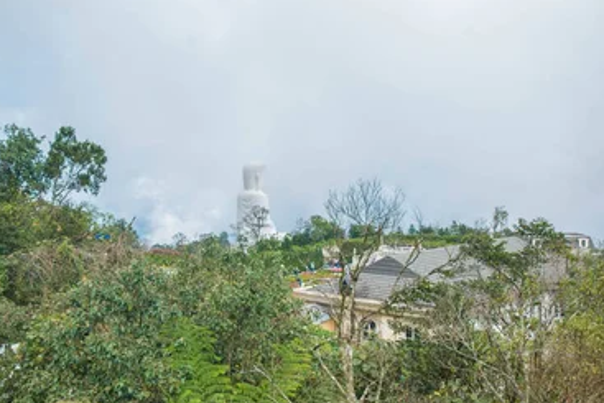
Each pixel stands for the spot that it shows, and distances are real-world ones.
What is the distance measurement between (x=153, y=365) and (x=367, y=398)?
2.87 metres

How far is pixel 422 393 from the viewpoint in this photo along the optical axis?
6561mm

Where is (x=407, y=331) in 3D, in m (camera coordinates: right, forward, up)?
(1.59, 7.82, -2.00)

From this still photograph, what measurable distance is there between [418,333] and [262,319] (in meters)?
2.12

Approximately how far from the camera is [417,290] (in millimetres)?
6799

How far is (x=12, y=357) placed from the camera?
7833mm

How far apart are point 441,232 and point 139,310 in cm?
3511

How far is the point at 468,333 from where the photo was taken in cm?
620

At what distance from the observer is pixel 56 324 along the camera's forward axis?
628 centimetres

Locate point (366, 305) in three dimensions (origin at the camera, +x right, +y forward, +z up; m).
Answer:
(1.94, 15.70, -3.22)

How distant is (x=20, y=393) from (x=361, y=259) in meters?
5.48

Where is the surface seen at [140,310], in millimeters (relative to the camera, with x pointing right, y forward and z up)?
(-1945, 5845, -1309)

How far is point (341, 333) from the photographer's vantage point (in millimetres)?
5948

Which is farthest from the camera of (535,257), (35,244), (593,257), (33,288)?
(35,244)

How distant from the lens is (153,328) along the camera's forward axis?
19.1 ft

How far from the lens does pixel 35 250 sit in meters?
12.1

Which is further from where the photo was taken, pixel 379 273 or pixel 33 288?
pixel 379 273

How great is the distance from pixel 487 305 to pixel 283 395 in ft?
8.97

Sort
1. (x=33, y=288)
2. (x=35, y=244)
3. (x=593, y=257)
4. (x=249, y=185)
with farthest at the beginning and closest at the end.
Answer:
1. (x=249, y=185)
2. (x=35, y=244)
3. (x=33, y=288)
4. (x=593, y=257)

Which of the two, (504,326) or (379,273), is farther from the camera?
(379,273)

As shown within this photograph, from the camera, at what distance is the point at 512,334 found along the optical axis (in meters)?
5.96

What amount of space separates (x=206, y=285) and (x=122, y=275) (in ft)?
6.24

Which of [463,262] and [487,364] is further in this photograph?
[463,262]
